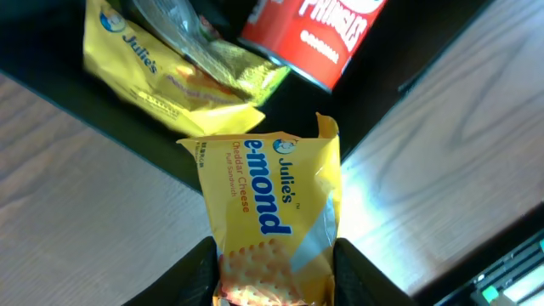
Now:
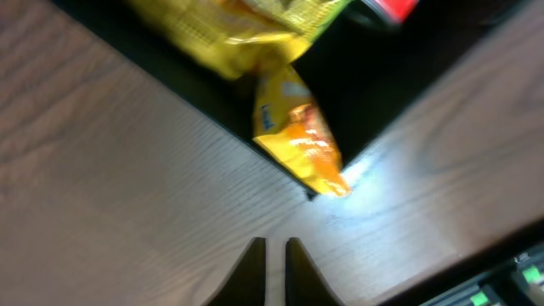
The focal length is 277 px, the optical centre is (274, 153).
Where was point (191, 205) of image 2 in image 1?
[163, 249]
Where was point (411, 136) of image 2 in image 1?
[365, 173]
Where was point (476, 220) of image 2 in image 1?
[434, 245]
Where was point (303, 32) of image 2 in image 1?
[254, 95]
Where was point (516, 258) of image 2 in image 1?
[475, 279]
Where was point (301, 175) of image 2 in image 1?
hidden
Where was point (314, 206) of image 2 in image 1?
hidden
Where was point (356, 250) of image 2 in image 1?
hidden
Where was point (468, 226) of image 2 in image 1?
[428, 251]
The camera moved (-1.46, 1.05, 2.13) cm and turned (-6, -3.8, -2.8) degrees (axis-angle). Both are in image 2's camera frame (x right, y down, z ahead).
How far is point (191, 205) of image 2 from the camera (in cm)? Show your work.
Match in image 1: (163, 249)
Lens distortion: small
With the camera's turn undone = (163, 249) rotated by (6, 3.8, 2.8) degrees = (183, 211)
Disparity in x = 183 − 191 = -8 px, too small to triangulate
Estimated depth ≈ 24.8 cm
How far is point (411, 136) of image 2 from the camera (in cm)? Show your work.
Match in image 1: (365, 173)
Lens distortion: small
With the camera's turn undone = (365, 173) rotated by (6, 3.8, 2.8) degrees = (385, 149)
Disparity in x = 385 − 411 = -26 px
Pixels from centre = 385 − 274 = 111 px
Depth = (focal length × move right − pixels from centre × move ahead) ÷ disparity = (277 × (-1.46) − 111 × 2.13) ÷ (-26) = (-404.42 − 236.43) ÷ (-26) = -640.85 ÷ (-26) = 24.6 cm
